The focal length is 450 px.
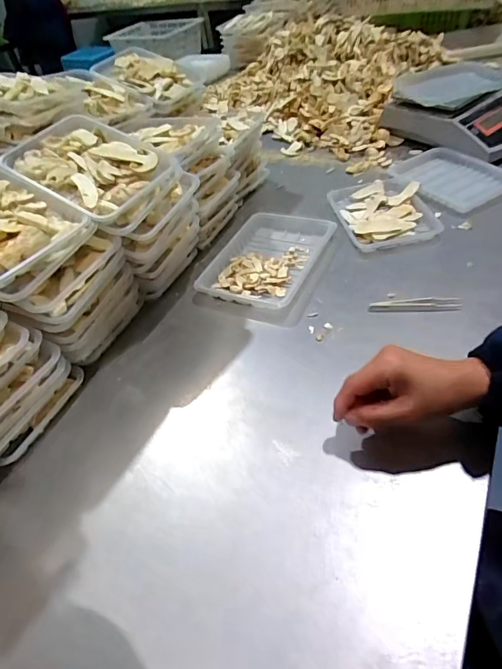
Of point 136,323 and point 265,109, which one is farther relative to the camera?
point 265,109

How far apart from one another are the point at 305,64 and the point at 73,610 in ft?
3.673

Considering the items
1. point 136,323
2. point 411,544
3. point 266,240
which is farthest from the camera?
point 266,240

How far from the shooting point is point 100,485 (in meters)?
0.475

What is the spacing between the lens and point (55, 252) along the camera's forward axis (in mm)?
469

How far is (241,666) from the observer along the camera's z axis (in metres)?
0.351

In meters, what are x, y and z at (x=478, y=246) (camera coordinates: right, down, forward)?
(0.326, -0.127, 0.635)

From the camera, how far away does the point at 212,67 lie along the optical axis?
4.373ft

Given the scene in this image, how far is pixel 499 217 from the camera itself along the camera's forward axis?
0.674 m

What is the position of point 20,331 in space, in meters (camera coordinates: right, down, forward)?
(-0.236, -0.003, 0.464)

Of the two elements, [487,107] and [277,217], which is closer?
[277,217]

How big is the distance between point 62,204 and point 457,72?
79.9cm

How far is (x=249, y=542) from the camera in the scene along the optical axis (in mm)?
410

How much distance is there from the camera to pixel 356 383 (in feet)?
1.361

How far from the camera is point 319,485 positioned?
43.7 cm

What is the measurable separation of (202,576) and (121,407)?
0.215 m

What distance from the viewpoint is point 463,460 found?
431mm

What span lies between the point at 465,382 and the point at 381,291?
23.1 centimetres

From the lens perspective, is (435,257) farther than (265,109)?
No

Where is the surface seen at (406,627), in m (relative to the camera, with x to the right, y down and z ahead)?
(0.117, 0.219, 0.351)

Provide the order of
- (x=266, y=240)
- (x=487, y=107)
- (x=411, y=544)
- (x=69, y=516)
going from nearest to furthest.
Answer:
(x=411, y=544) → (x=69, y=516) → (x=266, y=240) → (x=487, y=107)

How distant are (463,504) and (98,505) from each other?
342mm

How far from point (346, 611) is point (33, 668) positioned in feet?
0.823
